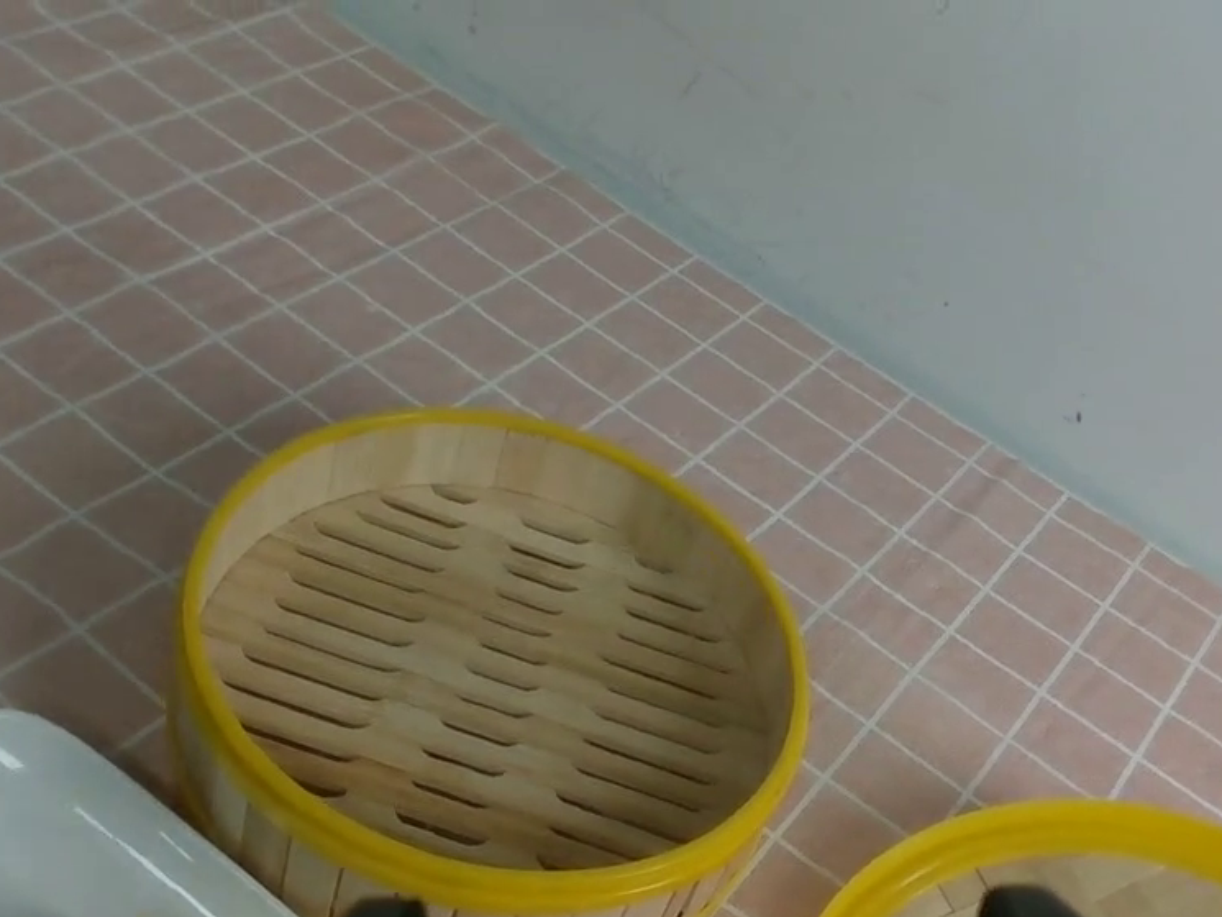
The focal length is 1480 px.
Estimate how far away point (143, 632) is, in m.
0.560
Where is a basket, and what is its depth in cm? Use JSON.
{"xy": [476, 885], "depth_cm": 45.0}
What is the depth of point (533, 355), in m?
0.733
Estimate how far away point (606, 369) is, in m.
0.739
